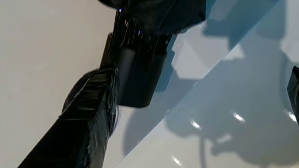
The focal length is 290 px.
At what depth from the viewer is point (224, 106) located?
32.3 cm

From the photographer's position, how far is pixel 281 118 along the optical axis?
1.013ft

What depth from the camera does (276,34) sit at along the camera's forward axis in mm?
286

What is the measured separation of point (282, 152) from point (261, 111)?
58mm

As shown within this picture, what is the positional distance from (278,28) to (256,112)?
9.7cm

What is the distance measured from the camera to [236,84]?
1.024 ft

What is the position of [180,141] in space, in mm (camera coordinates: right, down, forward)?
(38, 72, 351)

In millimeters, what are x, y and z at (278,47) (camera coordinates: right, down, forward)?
(137, -39, 289)

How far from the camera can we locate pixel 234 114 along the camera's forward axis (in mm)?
323

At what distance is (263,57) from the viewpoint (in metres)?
0.297

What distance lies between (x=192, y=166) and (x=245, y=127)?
8.7 cm

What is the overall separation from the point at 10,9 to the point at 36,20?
2.1 centimetres

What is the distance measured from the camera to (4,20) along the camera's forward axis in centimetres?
23.0

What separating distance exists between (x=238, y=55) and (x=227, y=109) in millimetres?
65

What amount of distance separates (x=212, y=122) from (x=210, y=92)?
0.125 feet

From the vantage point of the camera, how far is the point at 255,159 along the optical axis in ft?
1.088

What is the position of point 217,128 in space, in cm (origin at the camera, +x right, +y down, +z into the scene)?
(8.1, 5.3, 33.3)

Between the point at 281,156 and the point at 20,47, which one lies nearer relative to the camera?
the point at 20,47

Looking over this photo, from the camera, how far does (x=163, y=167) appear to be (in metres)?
0.368
